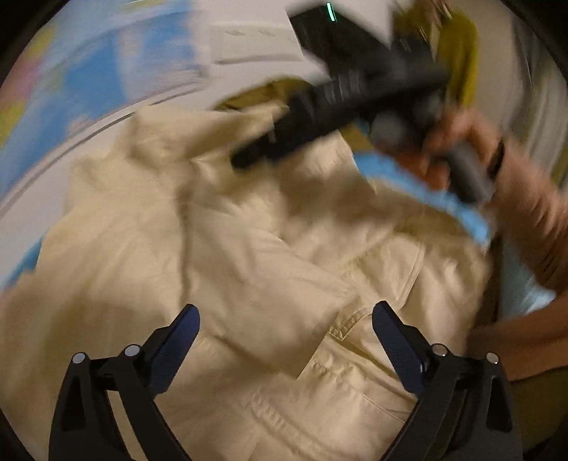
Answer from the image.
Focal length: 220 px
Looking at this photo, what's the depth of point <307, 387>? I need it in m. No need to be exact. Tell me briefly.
The estimated depth of point <307, 387> from the camera is 0.14 m.
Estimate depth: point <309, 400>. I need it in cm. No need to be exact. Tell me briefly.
In this image, the depth of point <309, 400> is roughly 13 cm.
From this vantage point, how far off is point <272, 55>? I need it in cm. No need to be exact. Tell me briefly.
The camera sees point <272, 55> at a depth of 38 cm.
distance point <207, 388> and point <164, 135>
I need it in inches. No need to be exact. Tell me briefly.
From point <207, 388> to point <164, 135> it is 12 in.
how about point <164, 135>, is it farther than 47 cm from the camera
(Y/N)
N
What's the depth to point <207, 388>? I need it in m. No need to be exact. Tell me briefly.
In camera coordinates, point <207, 388> has a depth of 0.14 m.
